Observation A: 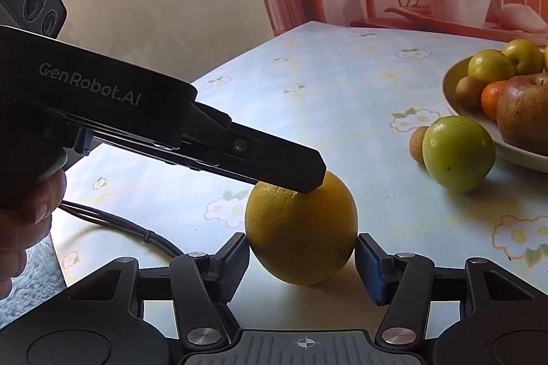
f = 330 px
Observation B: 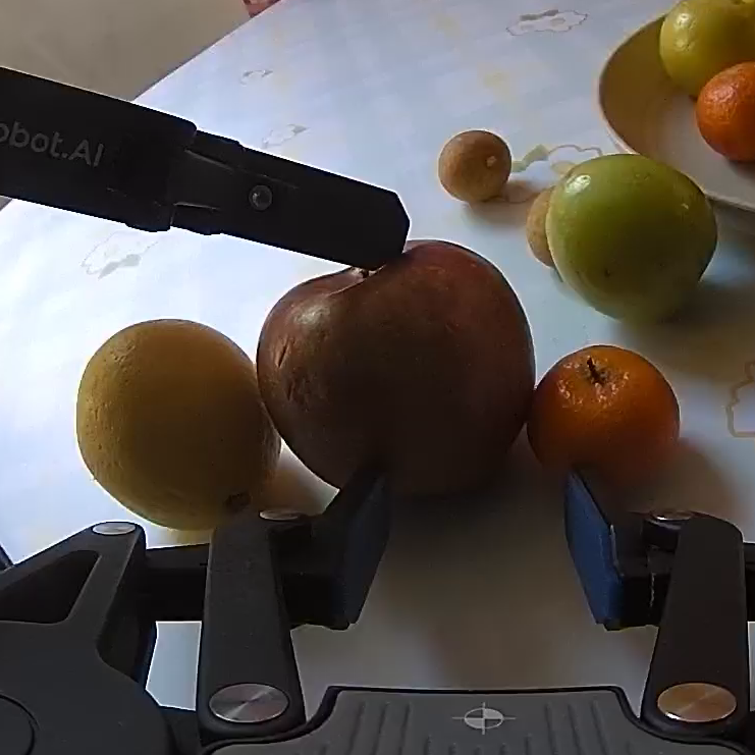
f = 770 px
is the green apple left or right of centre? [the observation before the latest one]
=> Right
